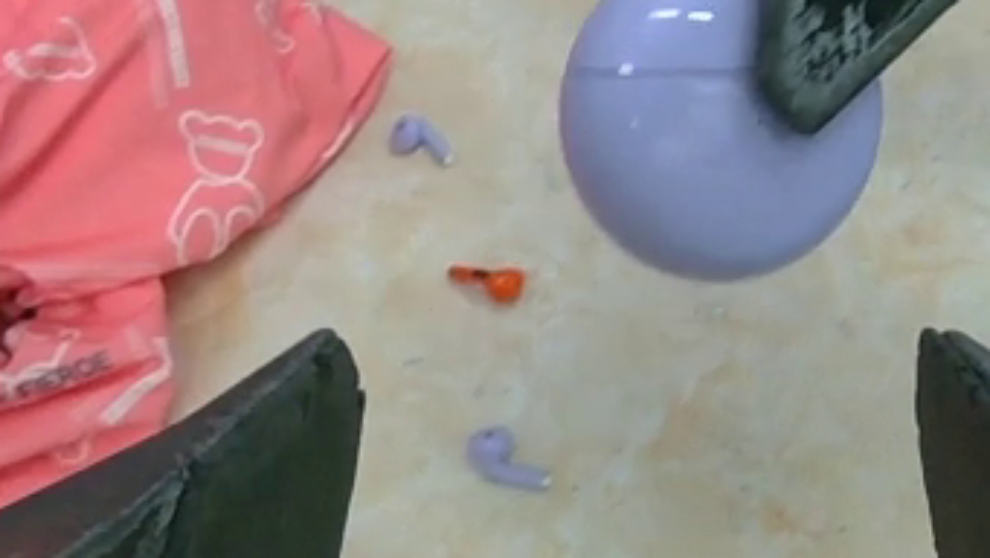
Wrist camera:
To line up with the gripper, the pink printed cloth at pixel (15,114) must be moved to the right in this image.
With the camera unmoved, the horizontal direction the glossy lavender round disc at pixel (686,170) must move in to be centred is left.
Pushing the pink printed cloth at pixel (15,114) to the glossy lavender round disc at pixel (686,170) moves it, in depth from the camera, closer
